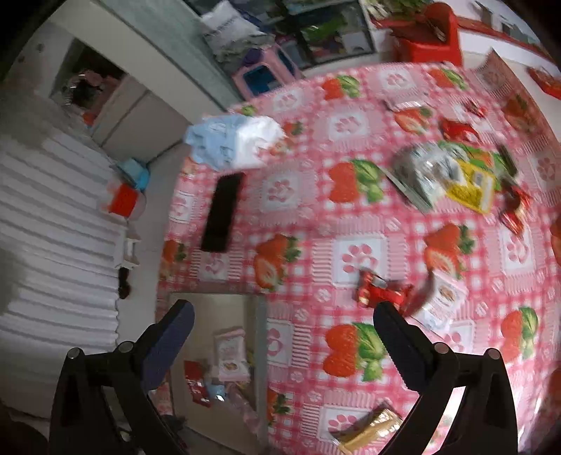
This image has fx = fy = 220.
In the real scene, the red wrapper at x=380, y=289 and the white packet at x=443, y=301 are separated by 7.6 centimetres, point to point.
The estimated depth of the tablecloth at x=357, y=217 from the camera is 26.9 centimetres.
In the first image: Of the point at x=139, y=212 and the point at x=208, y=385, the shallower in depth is the point at x=208, y=385.
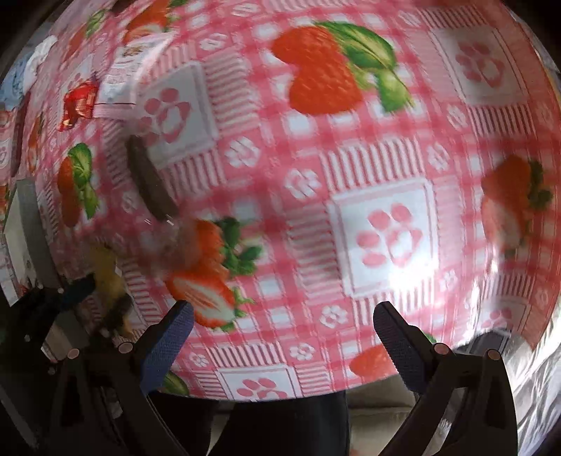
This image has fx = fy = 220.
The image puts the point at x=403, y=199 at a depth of 11.9 centimetres.
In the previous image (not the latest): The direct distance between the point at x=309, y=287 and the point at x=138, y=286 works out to 159.2 centimetres.
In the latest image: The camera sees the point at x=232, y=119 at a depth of 11.3 centimetres.
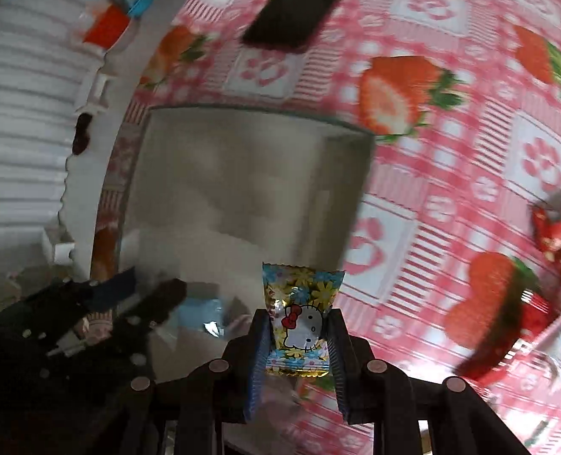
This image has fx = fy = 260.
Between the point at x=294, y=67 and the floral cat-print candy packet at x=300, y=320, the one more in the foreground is the floral cat-print candy packet at x=300, y=320.
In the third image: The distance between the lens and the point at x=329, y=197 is 17.0 centimetres.
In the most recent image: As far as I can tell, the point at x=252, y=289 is 18.9 centimetres from the camera.
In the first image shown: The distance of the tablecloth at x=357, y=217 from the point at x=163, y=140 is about 190.7 centimetres.
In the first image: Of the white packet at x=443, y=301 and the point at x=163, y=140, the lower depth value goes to the white packet at x=443, y=301.
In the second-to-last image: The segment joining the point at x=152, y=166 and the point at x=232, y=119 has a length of 6.3 centimetres.
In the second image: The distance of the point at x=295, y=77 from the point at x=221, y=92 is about 4.6 centimetres.
